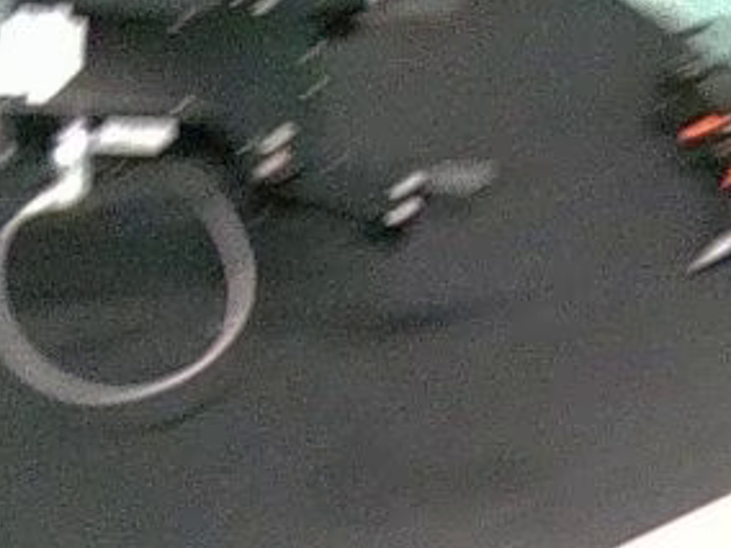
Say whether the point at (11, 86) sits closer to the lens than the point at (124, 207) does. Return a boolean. True
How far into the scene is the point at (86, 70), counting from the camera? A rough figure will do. It's 31 centimetres away.
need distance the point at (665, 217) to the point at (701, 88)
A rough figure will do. That's roughly 8 centimetres.
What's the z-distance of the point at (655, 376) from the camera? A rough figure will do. I'd estimate 39 centimetres.
